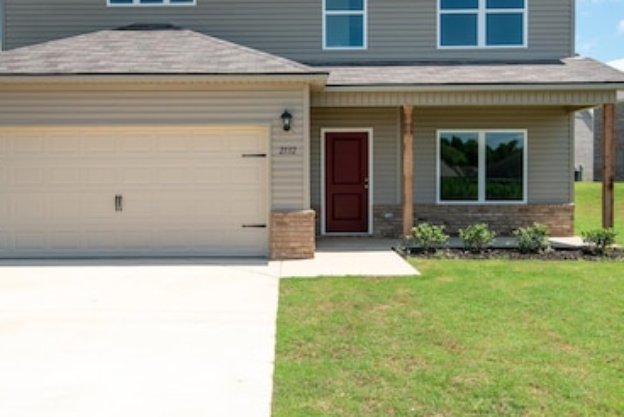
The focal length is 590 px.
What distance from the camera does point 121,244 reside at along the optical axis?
34.3ft

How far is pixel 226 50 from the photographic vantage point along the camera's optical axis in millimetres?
11389

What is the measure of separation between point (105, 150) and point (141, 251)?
1.93 m

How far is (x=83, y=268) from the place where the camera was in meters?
9.50

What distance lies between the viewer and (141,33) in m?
12.6

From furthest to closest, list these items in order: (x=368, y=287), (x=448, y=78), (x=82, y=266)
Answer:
(x=448, y=78), (x=82, y=266), (x=368, y=287)

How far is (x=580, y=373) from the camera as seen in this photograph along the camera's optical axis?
16.0 ft

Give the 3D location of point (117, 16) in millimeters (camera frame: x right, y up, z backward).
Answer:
(-4500, 4461, -13359)

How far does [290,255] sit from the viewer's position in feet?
34.2

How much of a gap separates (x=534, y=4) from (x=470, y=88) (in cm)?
375

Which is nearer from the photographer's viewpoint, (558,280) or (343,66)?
(558,280)

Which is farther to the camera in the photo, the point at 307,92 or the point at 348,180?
the point at 348,180

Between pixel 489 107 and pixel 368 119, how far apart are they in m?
2.71

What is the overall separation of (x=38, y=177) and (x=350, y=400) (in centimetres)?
819

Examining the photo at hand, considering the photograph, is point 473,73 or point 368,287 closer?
point 368,287

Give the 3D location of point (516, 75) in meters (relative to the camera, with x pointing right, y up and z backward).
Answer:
(4.11, 2.70, -12.22)

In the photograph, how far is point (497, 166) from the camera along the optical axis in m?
13.7

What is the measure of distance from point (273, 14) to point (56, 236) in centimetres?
691

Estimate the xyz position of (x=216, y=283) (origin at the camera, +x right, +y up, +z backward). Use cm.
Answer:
(-136, -106, -833)

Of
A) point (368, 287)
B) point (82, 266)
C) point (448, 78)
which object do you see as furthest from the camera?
point (448, 78)

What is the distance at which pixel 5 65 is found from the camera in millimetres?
10140

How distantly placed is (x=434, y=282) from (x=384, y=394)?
4182mm

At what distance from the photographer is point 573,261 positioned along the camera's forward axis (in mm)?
10390
